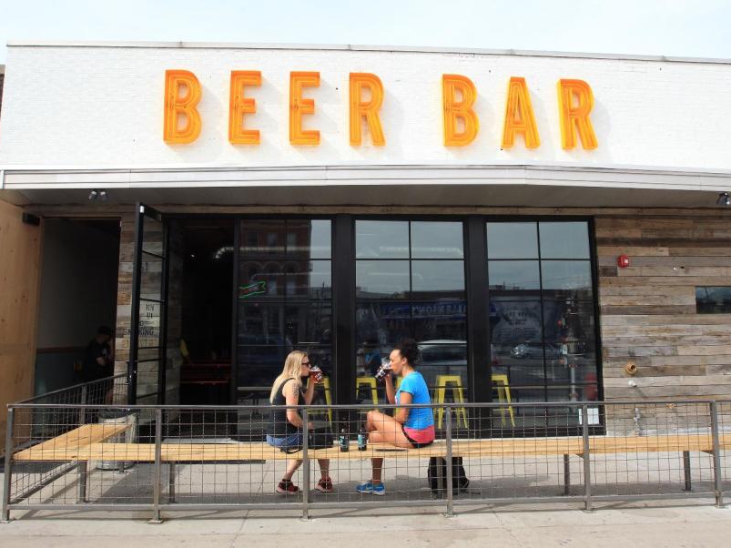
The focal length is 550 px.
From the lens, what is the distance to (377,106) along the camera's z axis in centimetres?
771

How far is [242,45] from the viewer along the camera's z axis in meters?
7.79

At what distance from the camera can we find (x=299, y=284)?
8.02 meters

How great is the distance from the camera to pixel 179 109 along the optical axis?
7572 mm

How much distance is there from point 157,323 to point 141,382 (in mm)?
879

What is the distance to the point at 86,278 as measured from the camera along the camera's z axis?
1056 centimetres

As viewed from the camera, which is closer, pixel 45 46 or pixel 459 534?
pixel 459 534

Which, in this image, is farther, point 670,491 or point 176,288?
point 176,288

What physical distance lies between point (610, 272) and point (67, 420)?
309 inches

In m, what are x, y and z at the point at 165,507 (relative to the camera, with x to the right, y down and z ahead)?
(-1.76, 2.05, 4.80)

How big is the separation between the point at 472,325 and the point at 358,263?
1922 mm

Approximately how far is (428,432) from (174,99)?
5.63m

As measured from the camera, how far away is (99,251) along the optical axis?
11.3 metres

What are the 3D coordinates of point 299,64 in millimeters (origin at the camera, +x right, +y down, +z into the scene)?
(-951, -3007, 7820)

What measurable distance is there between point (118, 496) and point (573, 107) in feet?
25.0

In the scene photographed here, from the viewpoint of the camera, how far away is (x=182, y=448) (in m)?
5.16

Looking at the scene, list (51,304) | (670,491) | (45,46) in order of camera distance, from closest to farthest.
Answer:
(670,491) → (45,46) → (51,304)

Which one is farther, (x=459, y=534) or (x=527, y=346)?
(x=527, y=346)

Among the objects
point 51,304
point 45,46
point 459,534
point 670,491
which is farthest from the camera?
point 51,304

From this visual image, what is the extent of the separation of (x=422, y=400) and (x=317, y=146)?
12.9 ft

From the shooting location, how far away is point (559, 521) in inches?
191

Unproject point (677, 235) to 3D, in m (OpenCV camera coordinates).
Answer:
(4.85, -0.60, 8.47)

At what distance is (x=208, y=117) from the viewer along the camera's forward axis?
764 centimetres
